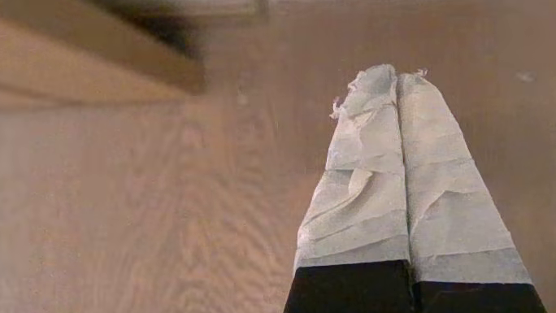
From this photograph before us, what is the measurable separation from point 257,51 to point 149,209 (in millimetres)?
245

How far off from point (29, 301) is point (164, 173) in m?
0.240

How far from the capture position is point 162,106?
27.86 inches

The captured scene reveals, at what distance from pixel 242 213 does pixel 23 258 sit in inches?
11.66

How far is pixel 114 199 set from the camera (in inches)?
28.29

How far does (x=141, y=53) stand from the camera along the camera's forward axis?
531 millimetres

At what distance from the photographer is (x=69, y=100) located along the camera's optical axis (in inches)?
26.31

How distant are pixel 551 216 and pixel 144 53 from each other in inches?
19.67

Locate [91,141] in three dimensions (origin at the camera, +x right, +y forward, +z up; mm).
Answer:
(-242, 728, 21)

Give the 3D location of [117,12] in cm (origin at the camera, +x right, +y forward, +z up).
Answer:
(-19.5, 66.2, 17.8)

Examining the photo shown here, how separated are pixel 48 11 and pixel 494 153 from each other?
1.639 ft

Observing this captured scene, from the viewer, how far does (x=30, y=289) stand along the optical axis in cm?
73.9

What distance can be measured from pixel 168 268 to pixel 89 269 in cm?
10.5

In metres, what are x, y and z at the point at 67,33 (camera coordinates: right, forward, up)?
(-0.158, 0.415, 0.094)

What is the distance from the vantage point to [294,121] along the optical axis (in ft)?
2.214

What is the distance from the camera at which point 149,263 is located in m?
0.707

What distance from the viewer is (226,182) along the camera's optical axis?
0.689 metres

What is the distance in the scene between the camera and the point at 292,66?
678 mm
